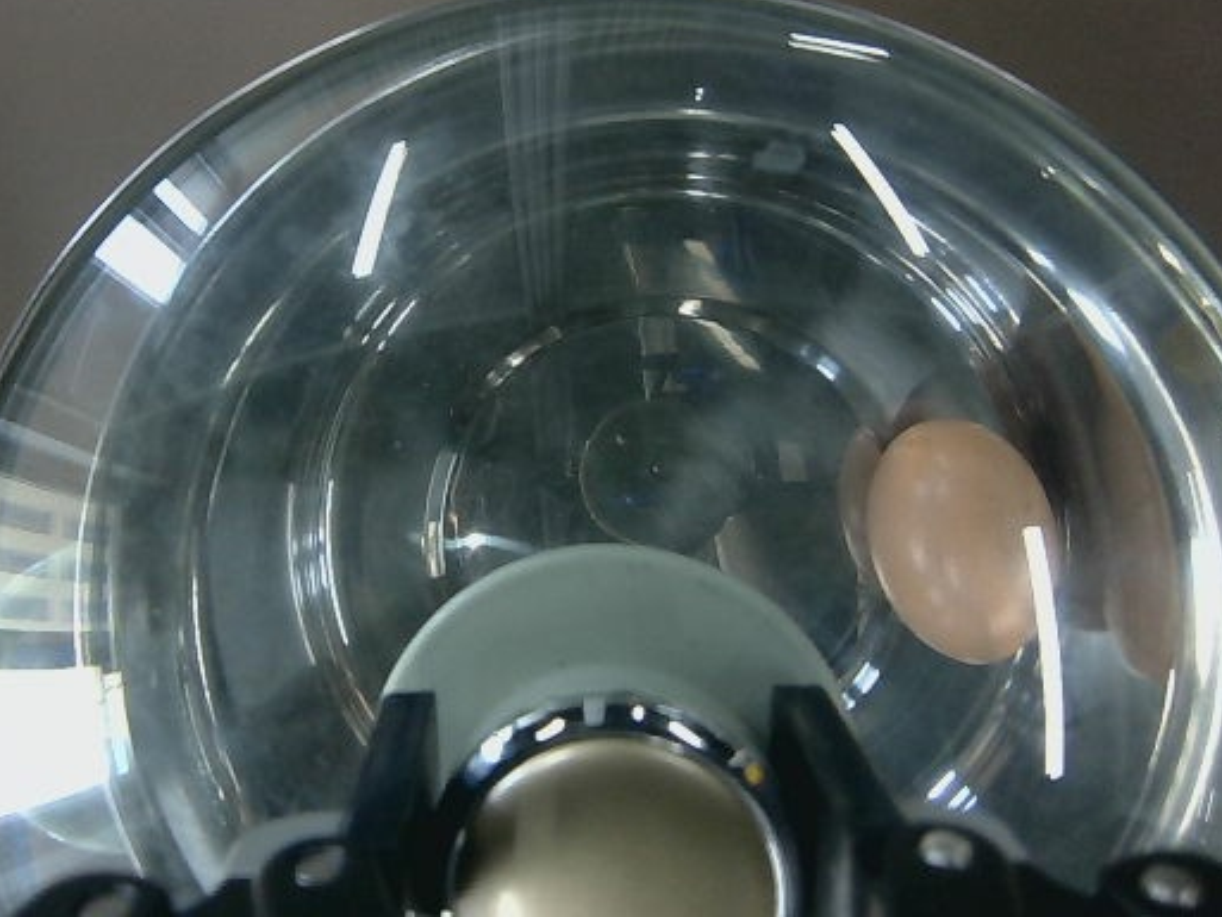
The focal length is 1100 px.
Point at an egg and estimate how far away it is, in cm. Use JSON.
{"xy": [954, 498], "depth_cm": 25.7}
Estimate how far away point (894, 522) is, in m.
0.264
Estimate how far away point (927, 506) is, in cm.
25.9
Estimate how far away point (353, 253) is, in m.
0.242
